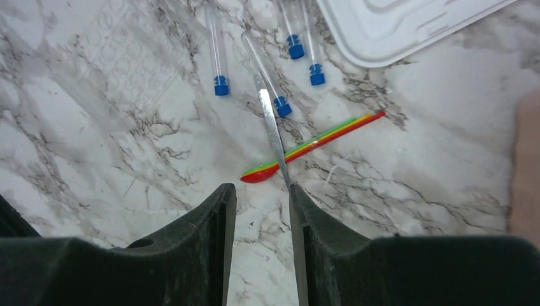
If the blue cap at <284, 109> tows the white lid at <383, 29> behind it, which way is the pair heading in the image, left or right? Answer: left
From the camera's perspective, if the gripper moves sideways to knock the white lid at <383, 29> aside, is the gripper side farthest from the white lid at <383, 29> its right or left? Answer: left
